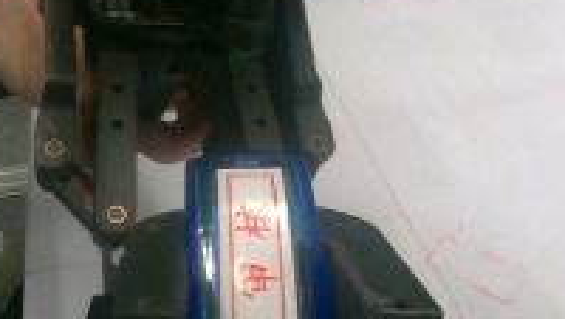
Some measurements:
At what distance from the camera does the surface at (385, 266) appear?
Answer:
roughly 86 millimeters
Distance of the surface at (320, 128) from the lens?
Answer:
roughly 176 millimeters
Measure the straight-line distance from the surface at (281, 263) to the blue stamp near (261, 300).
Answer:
roughly 6 millimeters
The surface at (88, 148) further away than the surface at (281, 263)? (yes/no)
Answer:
yes
